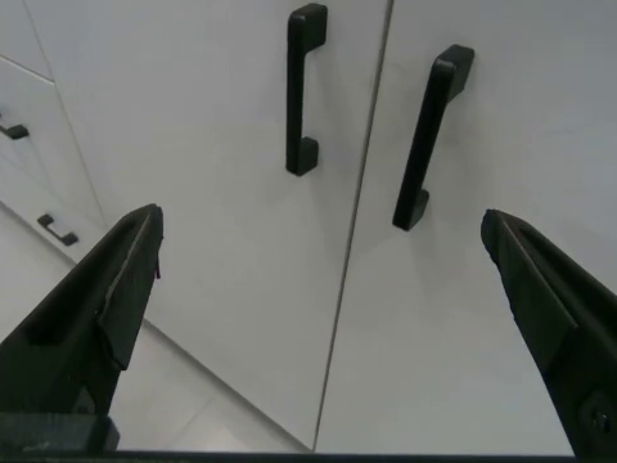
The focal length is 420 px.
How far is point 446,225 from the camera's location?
0.856 feet

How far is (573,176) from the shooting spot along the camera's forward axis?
7.89 inches

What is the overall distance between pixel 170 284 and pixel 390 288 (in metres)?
0.34

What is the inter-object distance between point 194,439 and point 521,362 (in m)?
0.60

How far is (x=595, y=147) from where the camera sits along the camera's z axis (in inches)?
7.39

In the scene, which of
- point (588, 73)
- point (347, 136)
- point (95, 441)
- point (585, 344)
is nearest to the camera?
point (95, 441)

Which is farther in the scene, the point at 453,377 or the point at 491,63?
the point at 453,377

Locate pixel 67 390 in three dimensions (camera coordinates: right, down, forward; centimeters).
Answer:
(-4.2, 2.8, 7.2)

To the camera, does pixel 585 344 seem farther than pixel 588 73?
No

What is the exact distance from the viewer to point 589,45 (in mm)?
168

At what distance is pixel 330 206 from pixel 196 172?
0.14 metres

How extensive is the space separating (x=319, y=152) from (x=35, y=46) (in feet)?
1.14

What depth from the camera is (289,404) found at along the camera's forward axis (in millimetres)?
523

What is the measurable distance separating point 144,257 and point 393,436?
0.40 metres

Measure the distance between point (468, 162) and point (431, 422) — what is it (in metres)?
0.25

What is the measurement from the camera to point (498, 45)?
0.19 metres

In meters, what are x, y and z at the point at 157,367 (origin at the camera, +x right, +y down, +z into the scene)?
(-0.288, 0.259, 0.790)

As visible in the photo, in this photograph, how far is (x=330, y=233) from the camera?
0.32 metres

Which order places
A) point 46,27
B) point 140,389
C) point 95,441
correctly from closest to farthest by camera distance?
point 95,441 → point 46,27 → point 140,389

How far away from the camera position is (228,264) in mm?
428

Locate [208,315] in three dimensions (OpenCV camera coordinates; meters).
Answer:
(-0.125, 0.105, 0.522)

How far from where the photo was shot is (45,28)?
1.267 ft
